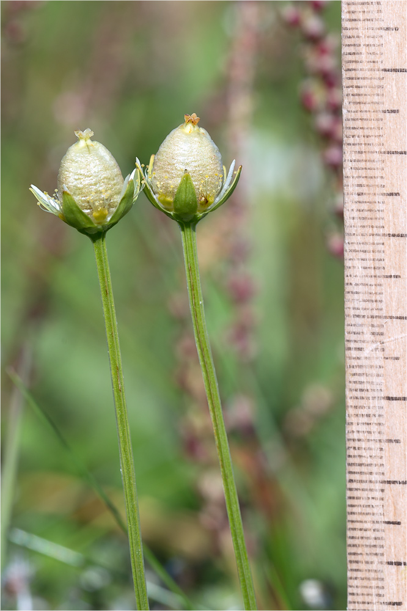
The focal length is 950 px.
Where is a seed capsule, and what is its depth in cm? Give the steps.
Location: (189, 160)
Opposite edges: (172, 209), (194, 113)
Apparent span = √((194 - 172)² + (209 - 113)²) = 98 px
Real span ≈ 1.2 cm
Distance = focal length × real span / apparent span = 950 × 1.2 / 98 = 11.6 cm
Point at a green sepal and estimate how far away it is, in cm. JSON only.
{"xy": [225, 194], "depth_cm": 11.8}
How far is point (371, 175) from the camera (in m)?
0.127
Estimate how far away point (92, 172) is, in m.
0.115
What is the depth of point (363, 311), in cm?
12.8
